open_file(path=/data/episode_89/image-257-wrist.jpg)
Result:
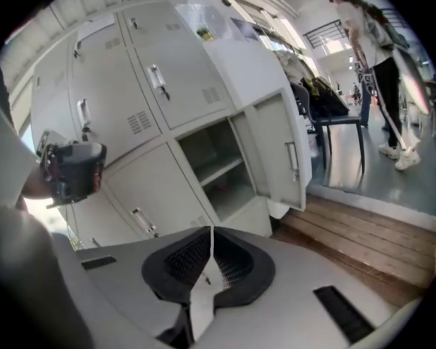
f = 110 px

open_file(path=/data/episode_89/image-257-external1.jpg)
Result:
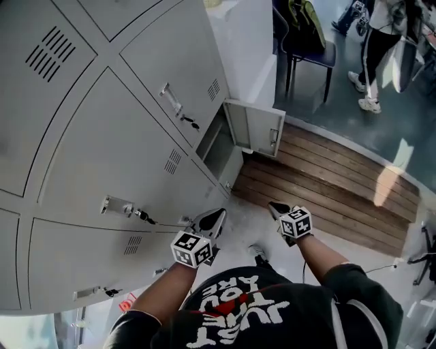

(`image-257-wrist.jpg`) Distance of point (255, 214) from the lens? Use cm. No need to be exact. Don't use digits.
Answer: fifty-nine centimetres
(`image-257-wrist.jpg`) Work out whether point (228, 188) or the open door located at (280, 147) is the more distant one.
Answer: point (228, 188)
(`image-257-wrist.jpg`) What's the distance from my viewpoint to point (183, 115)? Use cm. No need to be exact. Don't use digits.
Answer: thirty-five centimetres
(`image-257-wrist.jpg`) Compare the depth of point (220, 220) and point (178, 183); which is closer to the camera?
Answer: point (178, 183)
